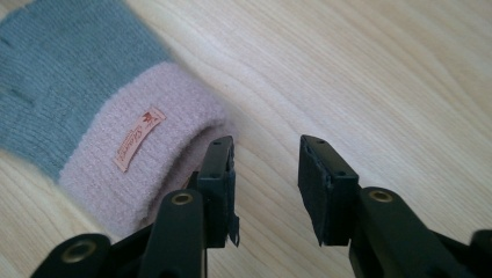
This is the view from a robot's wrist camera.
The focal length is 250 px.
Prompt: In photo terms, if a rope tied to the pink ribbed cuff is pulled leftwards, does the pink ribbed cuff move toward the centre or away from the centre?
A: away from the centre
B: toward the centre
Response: A

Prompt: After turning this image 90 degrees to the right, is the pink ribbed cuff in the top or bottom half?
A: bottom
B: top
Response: B

